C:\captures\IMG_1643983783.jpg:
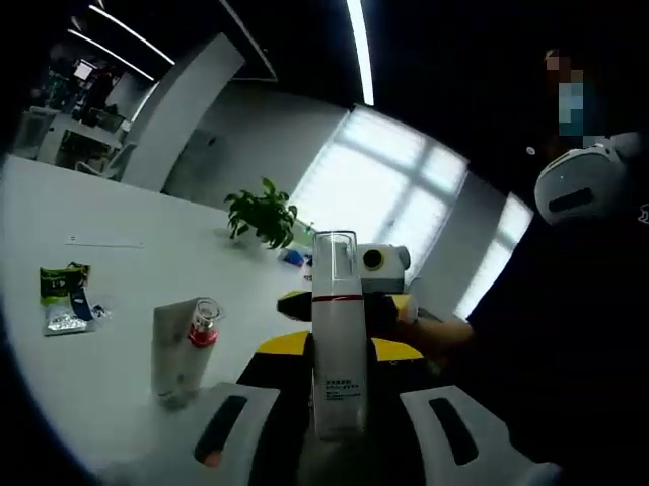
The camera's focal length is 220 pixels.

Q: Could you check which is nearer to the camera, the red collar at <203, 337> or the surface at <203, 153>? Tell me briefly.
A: Pretty sure it's the red collar at <203, 337>.
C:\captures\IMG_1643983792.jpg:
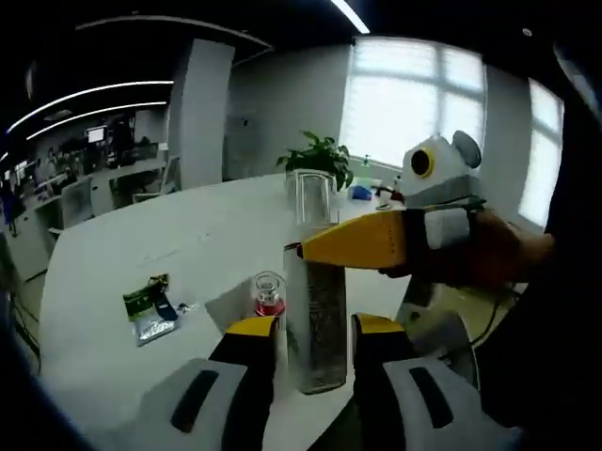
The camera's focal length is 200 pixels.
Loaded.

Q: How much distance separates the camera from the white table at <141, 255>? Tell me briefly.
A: Approximately 454mm.
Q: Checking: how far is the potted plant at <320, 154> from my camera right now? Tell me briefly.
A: 917mm, roughly.
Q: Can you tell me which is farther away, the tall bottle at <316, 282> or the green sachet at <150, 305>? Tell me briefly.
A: That would be the green sachet.
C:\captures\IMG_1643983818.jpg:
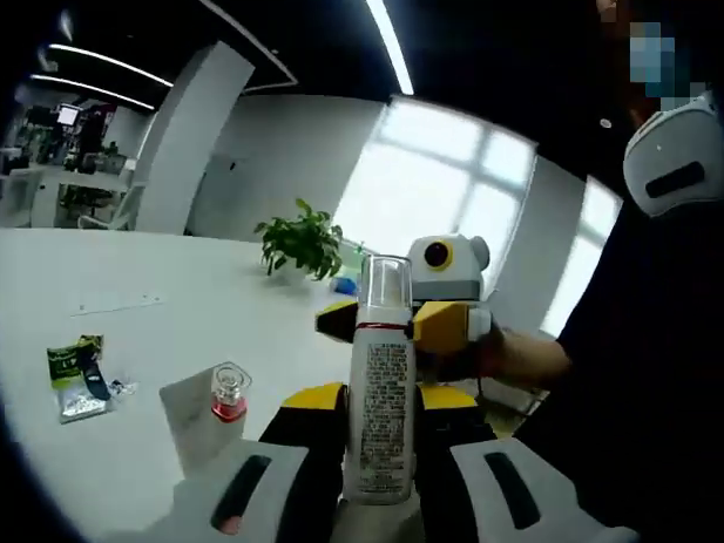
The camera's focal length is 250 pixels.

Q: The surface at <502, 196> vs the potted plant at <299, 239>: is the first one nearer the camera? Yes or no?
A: No.
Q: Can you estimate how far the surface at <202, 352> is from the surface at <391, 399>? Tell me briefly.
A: Close to 476mm.
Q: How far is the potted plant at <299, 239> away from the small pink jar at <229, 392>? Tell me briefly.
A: I get 800mm.
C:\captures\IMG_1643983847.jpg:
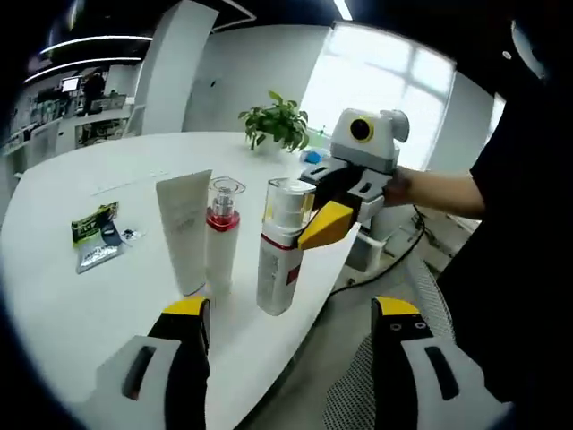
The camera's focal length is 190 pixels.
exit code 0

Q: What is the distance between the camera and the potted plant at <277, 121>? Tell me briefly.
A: 851mm or so.
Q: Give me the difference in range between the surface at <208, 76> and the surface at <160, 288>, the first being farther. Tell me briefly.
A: 2347mm behind.
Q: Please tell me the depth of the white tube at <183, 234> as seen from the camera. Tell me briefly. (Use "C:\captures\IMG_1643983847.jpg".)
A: Close to 157mm.
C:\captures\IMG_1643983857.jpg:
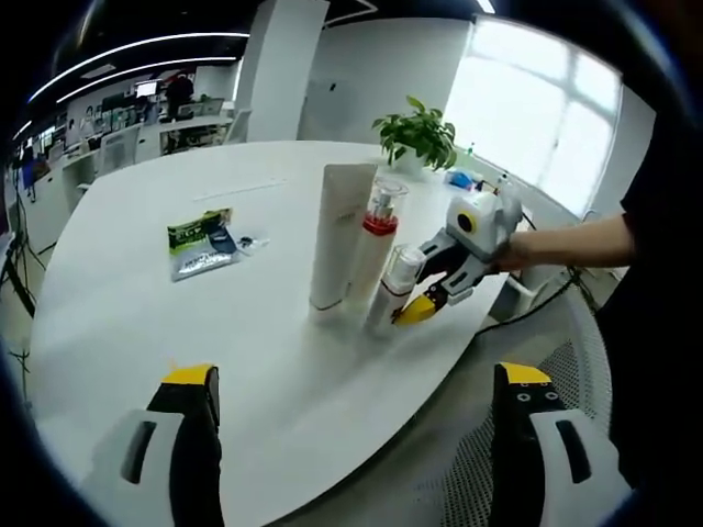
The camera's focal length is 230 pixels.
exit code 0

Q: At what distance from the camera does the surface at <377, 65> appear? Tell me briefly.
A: 2169mm from the camera.
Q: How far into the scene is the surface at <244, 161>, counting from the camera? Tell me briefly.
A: Roughly 703mm.
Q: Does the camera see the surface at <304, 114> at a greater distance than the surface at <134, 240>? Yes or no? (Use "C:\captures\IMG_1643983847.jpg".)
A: Yes.
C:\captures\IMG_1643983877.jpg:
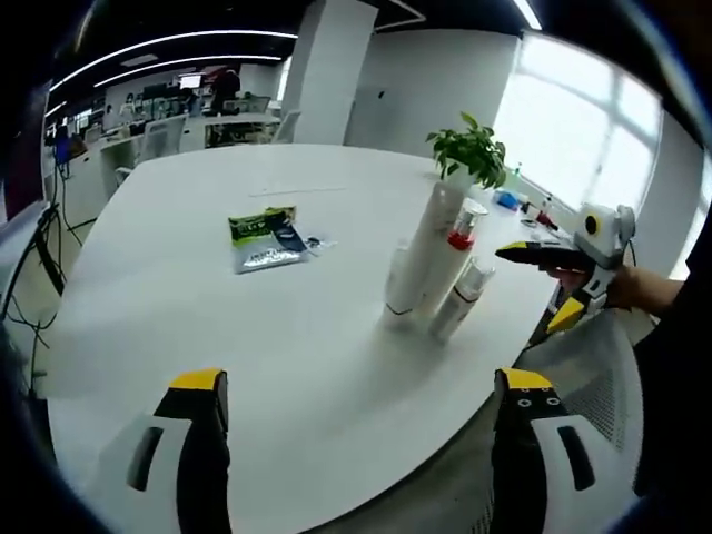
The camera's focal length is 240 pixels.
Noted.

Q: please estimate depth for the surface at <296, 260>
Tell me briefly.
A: It's 352mm away.
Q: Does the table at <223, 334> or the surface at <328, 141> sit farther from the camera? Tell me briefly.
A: The surface at <328, 141> is further.
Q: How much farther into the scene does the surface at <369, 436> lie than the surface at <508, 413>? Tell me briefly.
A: Around 117mm deeper.
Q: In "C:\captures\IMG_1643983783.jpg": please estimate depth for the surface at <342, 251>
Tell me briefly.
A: Around 123mm.
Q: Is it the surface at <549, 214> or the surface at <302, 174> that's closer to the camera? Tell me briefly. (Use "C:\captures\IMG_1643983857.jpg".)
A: That would be the surface at <302, 174>.
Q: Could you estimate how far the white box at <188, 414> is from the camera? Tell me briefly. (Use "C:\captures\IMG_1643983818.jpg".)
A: 143mm from the camera.
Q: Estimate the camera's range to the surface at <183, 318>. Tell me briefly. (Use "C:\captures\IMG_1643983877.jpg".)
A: The camera is 222mm from the surface at <183, 318>.
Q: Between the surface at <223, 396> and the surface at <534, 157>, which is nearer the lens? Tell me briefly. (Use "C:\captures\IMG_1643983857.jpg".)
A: That's the surface at <223, 396>.
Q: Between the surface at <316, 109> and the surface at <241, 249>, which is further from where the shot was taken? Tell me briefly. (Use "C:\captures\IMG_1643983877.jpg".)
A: The more distant is the surface at <316, 109>.
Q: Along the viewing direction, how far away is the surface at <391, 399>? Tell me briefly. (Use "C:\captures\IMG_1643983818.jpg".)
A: Somewhere near 94mm.
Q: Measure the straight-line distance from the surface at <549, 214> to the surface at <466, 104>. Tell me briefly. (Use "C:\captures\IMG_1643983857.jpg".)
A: I get 1379mm.
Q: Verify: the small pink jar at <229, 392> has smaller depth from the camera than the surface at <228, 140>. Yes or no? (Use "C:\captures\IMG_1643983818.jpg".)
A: Yes.
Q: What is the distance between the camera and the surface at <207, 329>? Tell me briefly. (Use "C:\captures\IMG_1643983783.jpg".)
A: I'd say 207mm.
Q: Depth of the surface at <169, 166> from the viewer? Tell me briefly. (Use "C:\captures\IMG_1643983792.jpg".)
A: It's roughly 1481mm from the lens.
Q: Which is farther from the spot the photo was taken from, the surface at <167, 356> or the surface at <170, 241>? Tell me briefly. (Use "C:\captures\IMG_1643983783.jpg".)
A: The surface at <170, 241> is more distant.
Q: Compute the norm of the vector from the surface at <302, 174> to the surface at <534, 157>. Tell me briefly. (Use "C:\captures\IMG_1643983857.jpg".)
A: I'd say 2169mm.
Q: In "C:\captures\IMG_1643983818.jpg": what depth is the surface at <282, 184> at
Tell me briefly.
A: 2719mm.
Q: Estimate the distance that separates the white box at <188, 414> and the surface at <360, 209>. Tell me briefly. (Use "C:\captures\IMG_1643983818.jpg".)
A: ~2504mm
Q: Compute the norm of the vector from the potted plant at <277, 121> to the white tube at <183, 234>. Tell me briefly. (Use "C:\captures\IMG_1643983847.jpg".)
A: My estimate is 843mm.
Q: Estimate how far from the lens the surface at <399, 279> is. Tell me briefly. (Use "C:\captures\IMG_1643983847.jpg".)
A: It's roughly 215mm from the lens.
